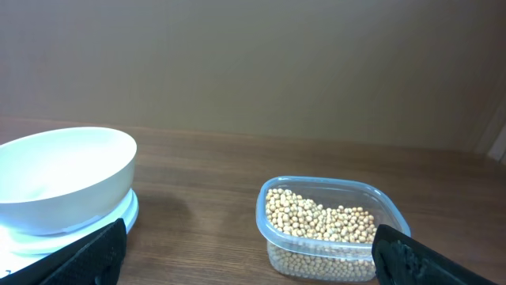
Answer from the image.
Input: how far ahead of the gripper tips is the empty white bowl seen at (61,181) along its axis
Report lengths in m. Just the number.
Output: 0.224
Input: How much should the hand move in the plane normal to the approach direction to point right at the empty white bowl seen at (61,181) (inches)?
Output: 10.4 to the left / 4.9 down
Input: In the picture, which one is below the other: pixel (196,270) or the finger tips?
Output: pixel (196,270)
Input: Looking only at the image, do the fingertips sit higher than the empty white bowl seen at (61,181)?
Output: no
